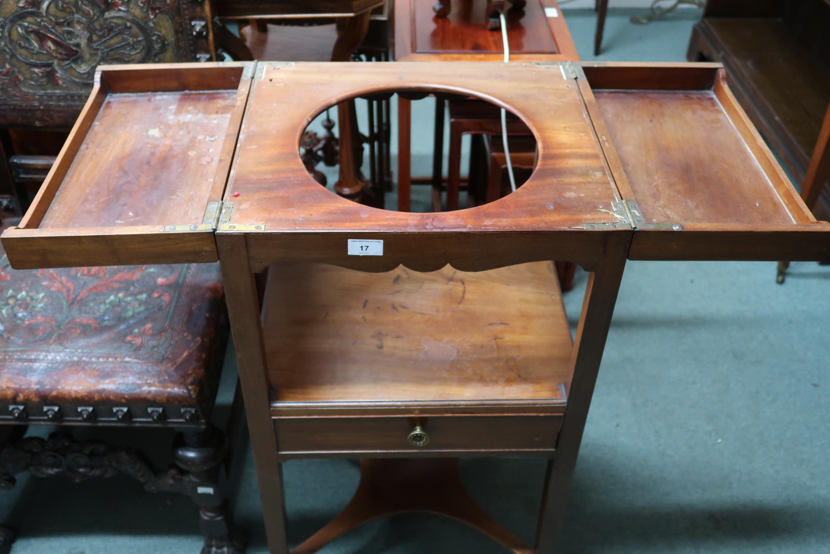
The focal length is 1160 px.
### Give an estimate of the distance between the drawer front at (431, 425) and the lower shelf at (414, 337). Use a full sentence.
The lower shelf at (414, 337) lies at a distance from the drawer front at (431, 425) of about 0.11m.

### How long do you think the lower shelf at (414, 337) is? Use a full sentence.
End to end, the lower shelf at (414, 337) spans about 0.34m.

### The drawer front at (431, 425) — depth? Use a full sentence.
In camera coordinates, the drawer front at (431, 425) has a depth of 1.24m.

